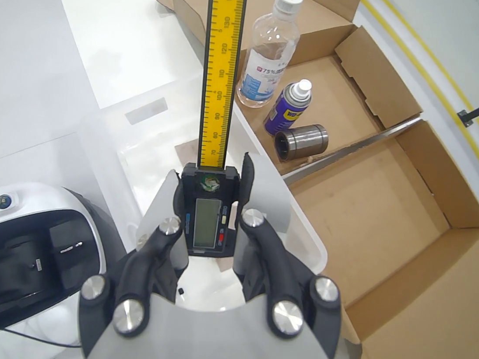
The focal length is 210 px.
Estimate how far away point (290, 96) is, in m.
0.292
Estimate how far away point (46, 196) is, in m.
0.711
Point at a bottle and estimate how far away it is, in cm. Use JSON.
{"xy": [269, 54], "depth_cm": 27.6}
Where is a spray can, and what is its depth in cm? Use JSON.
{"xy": [287, 107], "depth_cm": 30.2}
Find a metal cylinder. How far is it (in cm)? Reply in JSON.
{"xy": [303, 140], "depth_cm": 32.9}
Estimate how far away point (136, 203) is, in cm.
32.7
